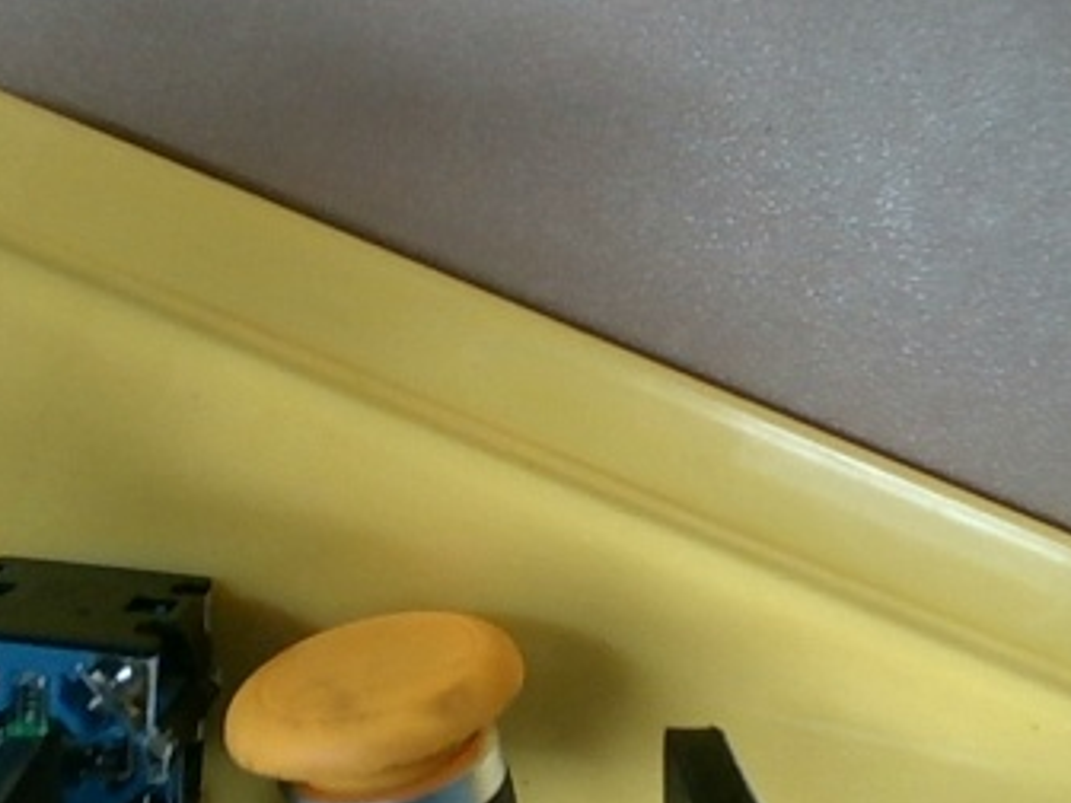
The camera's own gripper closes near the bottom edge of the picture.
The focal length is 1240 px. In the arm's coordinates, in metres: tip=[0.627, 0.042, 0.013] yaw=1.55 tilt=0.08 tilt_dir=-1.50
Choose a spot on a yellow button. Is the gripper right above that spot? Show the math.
Yellow button: at (368, 702)
Going straight down, the gripper lands at: (362, 775)
Error right in the picture ≈ 0.003 m
Error up in the picture ≈ 0.015 m
Picture right, in the arm's axes = (cos(yaw), sin(yaw)) = (cos(1.55), sin(1.55)) = (0.021, 1.000)
Picture up, in the arm's axes = (-sin(yaw), cos(yaw)) = (-1.000, 0.021)
Move = error right * picture right + error up * picture up = 0.003 * (0.021, 1.000) + 0.015 * (-1.000, 0.021) = (-0.015, 0.003) m
New position = tip + move = (0.627, 0.042) + (-0.015, 0.003) = (0.612, 0.045) m
Length of the move = sqrt((-0.015)^2 + 0.003^2) = 0.015 m
Lined up (within 0.02 m)? 0.015 < 0.02, so yes
